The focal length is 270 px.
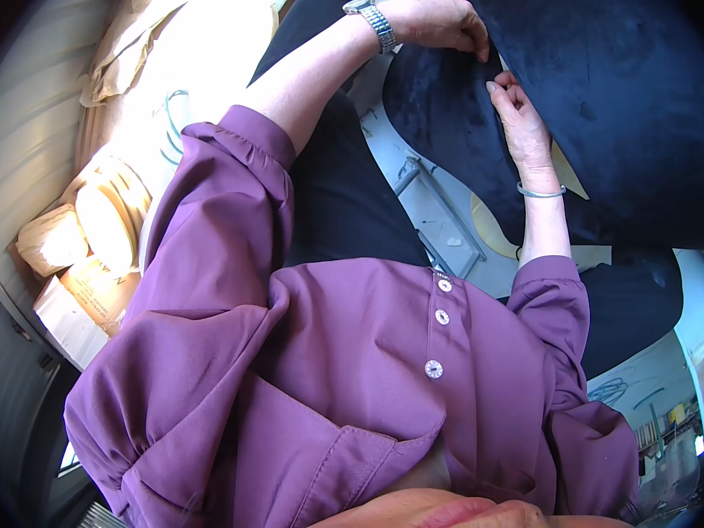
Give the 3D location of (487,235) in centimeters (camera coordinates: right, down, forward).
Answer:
(38.0, -8.3, 68.6)

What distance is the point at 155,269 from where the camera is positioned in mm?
138

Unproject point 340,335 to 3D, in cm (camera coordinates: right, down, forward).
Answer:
(-0.8, 5.1, 18.7)

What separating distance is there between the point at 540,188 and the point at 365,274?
229 mm

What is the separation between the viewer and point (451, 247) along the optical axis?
2.426ft

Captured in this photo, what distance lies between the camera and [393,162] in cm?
63.0

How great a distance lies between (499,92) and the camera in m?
0.242

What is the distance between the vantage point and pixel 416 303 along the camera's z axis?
7.16 inches

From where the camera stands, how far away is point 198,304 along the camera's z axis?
0.425ft

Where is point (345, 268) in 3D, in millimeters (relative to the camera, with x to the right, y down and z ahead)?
(-5, 4, 221)

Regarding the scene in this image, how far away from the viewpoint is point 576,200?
0.290 meters

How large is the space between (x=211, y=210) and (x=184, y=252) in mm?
38

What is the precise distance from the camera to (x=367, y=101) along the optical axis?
55.1 cm

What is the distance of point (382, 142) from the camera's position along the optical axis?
2.003 feet
